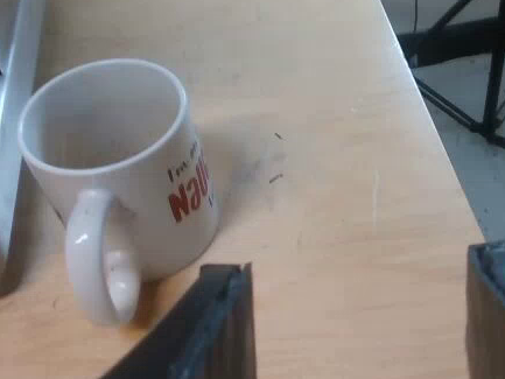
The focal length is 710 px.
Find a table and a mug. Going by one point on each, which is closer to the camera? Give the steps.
Table: pixel (311, 86), depth ≈ 50.6 cm
Mug: pixel (113, 168), depth ≈ 32.8 cm
Comparison: 32.8 < 50.6
Answer: mug
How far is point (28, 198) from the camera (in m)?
0.443
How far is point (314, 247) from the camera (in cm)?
40.9
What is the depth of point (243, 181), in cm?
44.6
